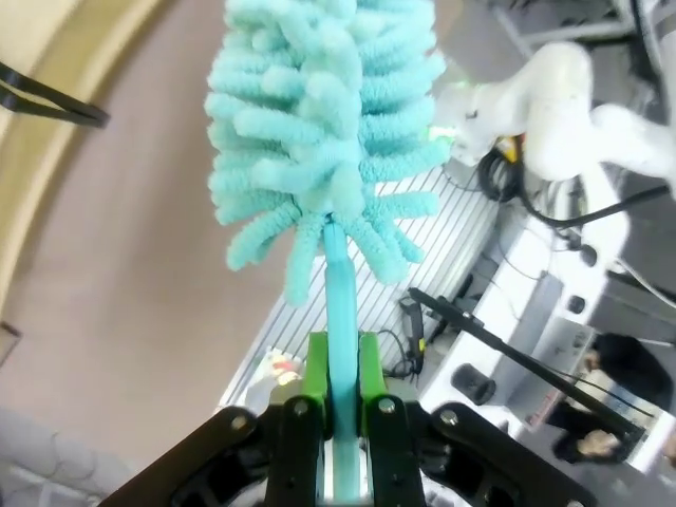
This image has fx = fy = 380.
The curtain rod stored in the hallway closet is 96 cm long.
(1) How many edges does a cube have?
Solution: A cube has twelve edges.
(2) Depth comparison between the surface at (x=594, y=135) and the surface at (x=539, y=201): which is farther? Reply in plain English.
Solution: It's the surface at (x=539, y=201).
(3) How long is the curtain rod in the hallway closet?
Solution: 96 cm
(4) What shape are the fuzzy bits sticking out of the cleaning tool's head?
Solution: They are long, rounded, finger-like strands.
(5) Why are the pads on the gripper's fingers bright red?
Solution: They aren't red; the pads on the gripper's fingers are green.
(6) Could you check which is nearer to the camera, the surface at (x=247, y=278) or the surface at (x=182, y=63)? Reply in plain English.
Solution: It's the surface at (x=182, y=63).
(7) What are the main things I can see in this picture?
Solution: A fluffy duster, gripper fingers, a white robot arm, cables, a ridged panel and a person
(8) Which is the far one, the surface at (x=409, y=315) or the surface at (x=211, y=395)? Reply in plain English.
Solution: The surface at (x=409, y=315), by depth.
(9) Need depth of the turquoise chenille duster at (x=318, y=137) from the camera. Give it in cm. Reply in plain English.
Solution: Looks like 10.3 centimetres.
